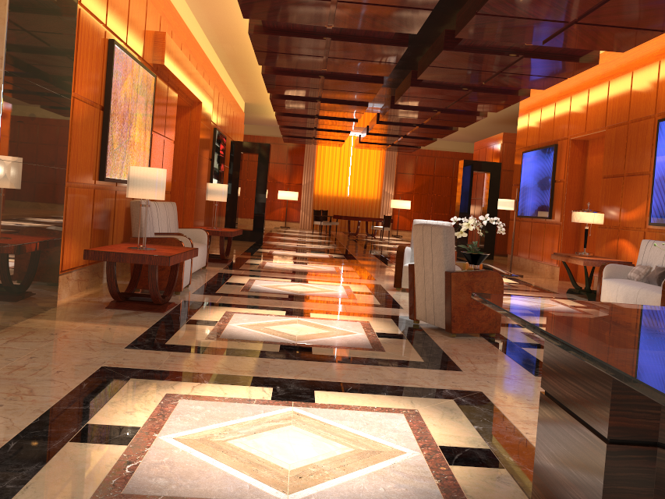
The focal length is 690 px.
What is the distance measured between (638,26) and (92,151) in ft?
19.5

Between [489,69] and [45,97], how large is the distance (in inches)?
270

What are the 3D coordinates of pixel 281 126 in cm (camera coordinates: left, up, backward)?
(153, 370, -2068)

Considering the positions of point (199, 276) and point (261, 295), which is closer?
point (261, 295)

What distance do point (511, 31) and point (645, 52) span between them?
314 cm

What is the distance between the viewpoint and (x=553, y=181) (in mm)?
13275

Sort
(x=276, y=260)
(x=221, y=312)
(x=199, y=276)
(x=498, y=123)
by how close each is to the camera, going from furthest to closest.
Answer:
(x=498, y=123) > (x=276, y=260) > (x=199, y=276) > (x=221, y=312)

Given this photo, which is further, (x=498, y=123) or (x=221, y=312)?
(x=498, y=123)

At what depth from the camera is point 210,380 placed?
4.03 metres

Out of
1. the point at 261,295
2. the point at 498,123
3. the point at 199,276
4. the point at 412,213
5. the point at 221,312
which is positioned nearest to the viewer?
the point at 221,312

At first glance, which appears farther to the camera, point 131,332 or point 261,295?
point 261,295

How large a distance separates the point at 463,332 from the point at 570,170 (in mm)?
7808

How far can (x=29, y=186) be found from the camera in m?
5.17

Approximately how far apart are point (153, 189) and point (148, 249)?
55 centimetres

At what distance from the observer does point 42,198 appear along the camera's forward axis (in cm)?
545

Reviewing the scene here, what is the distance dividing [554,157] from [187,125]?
696cm

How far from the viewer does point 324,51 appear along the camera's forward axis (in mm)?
10008

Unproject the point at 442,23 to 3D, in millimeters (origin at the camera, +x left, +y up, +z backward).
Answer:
(-1788, 3683, -11097)

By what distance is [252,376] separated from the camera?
4.17m

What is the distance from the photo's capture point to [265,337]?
5.41 m

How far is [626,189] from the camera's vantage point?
10298mm

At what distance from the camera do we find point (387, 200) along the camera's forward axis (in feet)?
94.9

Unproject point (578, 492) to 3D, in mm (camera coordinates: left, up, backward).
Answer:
(-709, -700, -2020)
